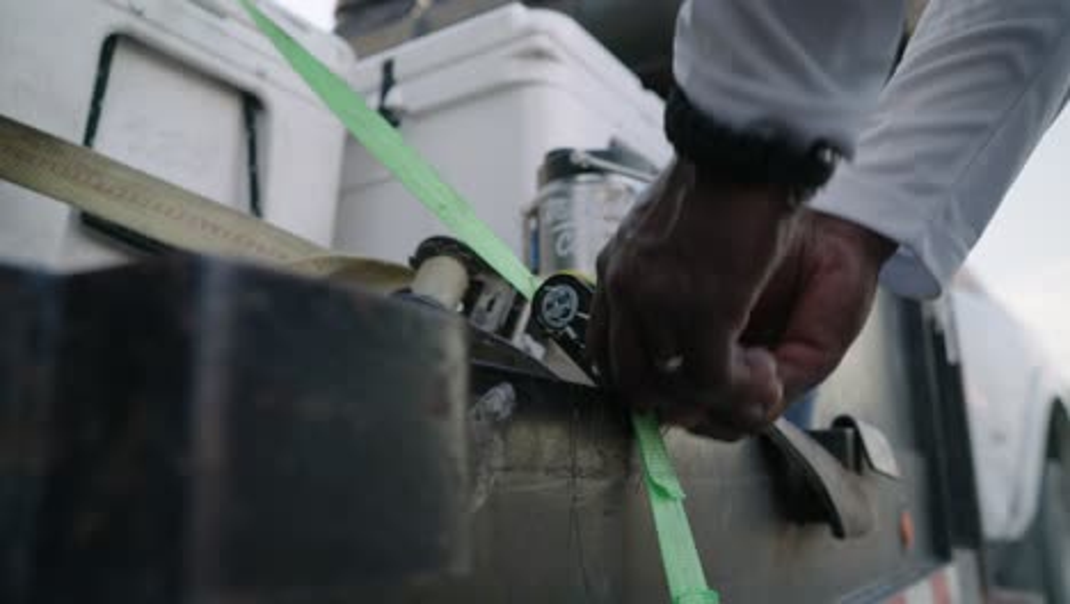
* **distance from the black wristband at x=748, y=152 to pixel x=138, y=385 (millimeters):** 285
* **direct distance pixel x=803, y=122–pixel x=62, y=371 (millimeters):** 325
* **camera depth of the black wristband (millimeters):** 468
* **pixel x=1045, y=35 z-depth (millimeters):** 660
* **pixel x=803, y=122 depth (from camera) (millimeters):** 481
* **pixel x=138, y=385 range from camera (millimeters):** 276
